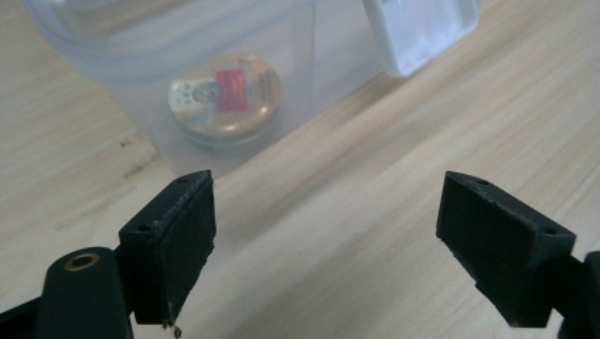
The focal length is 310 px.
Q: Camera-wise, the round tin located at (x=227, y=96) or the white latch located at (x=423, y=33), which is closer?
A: The white latch, I think.
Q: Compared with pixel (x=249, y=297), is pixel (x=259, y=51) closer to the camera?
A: No.
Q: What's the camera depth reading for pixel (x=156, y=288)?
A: It's 66 mm away.
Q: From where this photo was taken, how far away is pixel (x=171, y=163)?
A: Estimated at 202 mm.
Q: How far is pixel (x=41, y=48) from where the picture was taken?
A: It's about 256 mm away.
